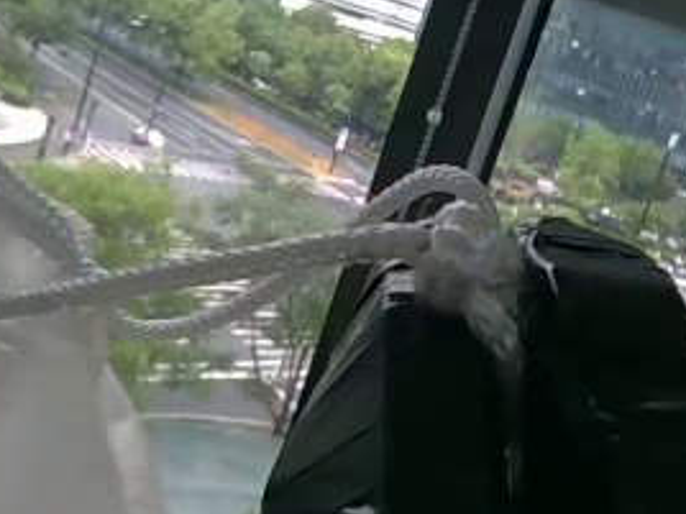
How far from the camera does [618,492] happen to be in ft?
0.210

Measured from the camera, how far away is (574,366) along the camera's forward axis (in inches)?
2.77

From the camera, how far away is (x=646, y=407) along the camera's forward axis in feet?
0.221

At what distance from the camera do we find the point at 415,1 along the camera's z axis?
88.8 cm

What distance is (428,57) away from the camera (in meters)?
0.869

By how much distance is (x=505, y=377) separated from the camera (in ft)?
0.256

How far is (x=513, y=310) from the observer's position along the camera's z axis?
81mm

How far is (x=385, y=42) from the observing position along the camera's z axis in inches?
35.58
